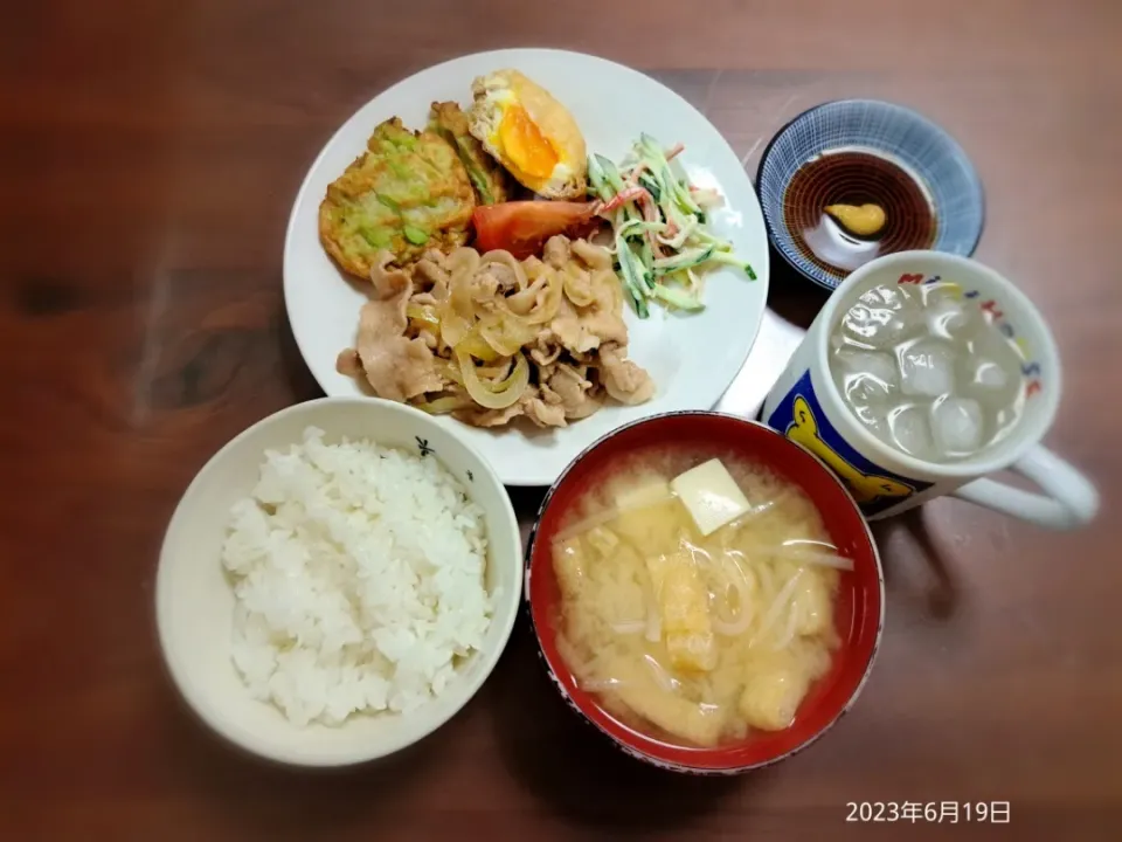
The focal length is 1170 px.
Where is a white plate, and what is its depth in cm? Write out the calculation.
Position in the image: (607, 133)
Edge pixels: (291, 218), (764, 270)
Size in pixels = √((764 - 291)² + (270 - 218)²) = 476 px
Actual size ≈ 19.2 cm
Depth = focal length · actual size / size in pixels = 1170 · 19.2 / 476 = 47.2 cm
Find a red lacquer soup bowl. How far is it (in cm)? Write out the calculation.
Position in the image: (849, 598)
Edge pixels: (596, 443), (838, 717)
Size in pixels = √((838 - 596)² + (717 - 443)²) = 366 px
Actual size ≈ 12.2 cm
Depth = focal length · actual size / size in pixels = 1170 · 12.2 / 366 = 39.0 cm
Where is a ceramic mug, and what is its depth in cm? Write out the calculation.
Position in the image: (904, 471)
Edge pixels: (798, 350), (1098, 495)
Size in pixels = √((1098 - 798)² + (495 - 350)²) = 333 px
Actual size ≈ 10.9 cm
Depth = focal length · actual size / size in pixels = 1170 · 10.9 / 333 = 38.3 cm
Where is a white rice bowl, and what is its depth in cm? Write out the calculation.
Position in the image: (306, 591)
Edge pixels: (198, 713), (478, 457)
Size in pixels = √((478 - 198)² + (713 - 457)²) = 379 px
Actual size ≈ 12.9 cm
Depth = focal length · actual size / size in pixels = 1170 · 12.9 / 379 = 39.8 cm
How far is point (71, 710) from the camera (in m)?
0.42
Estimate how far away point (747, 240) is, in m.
0.47
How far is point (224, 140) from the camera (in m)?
0.52
